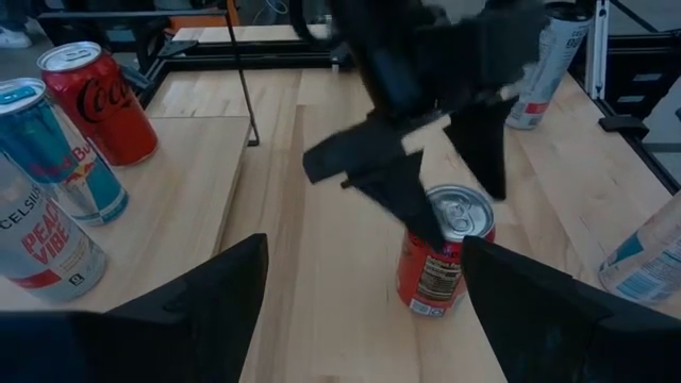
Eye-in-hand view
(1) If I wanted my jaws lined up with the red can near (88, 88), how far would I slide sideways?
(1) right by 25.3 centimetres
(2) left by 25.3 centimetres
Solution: (2)
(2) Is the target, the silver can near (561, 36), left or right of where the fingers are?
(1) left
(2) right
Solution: (2)
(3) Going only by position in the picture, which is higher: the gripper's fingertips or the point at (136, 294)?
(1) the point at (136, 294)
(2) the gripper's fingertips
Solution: (2)
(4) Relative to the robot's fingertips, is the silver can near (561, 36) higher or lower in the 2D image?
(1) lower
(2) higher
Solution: (2)
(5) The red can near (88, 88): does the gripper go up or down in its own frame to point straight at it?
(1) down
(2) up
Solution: (2)
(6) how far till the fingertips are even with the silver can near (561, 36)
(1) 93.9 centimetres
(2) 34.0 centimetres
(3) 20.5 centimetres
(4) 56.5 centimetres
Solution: (2)
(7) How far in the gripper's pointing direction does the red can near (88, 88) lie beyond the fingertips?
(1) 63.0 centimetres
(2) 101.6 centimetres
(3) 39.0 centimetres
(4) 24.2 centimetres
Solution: (4)
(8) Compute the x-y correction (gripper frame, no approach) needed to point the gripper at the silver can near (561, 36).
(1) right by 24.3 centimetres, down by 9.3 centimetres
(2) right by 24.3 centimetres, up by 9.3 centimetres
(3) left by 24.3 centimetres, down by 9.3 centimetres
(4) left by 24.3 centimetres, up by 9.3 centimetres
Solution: (2)
